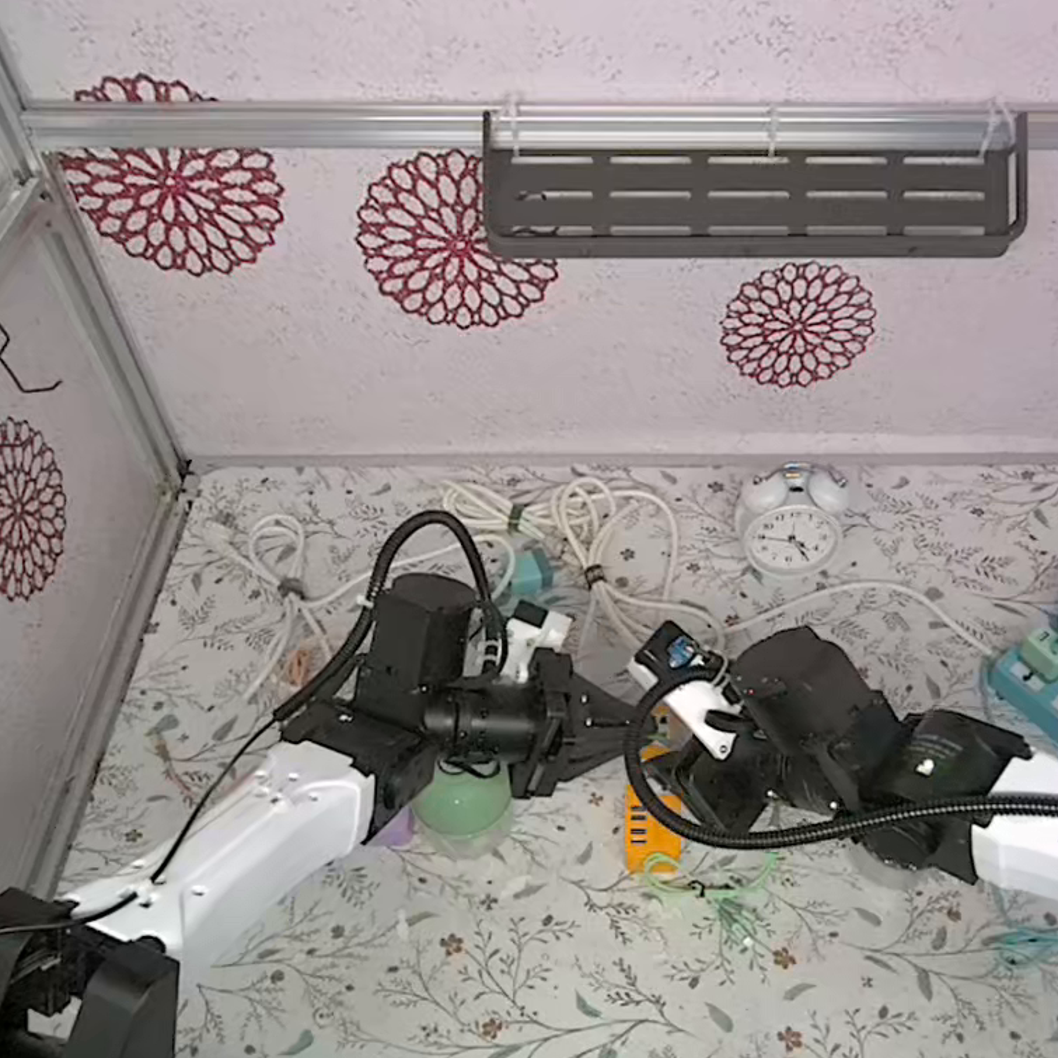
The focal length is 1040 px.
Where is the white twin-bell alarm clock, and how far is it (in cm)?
(792, 516), 106.9 cm
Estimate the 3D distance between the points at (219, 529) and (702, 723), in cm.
69.6
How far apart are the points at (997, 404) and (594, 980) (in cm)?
80.3
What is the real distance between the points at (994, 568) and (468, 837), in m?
0.637
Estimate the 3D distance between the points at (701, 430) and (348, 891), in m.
0.660
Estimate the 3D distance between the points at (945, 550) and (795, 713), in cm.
62.6
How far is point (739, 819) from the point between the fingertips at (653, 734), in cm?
10.4
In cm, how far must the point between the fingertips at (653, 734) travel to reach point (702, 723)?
10.8
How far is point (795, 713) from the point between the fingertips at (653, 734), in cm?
20.1
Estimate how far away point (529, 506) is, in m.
1.164
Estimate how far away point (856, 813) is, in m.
0.588
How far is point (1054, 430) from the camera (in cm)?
126.7
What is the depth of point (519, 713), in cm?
72.5
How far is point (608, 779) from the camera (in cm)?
97.5
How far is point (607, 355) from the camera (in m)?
1.175
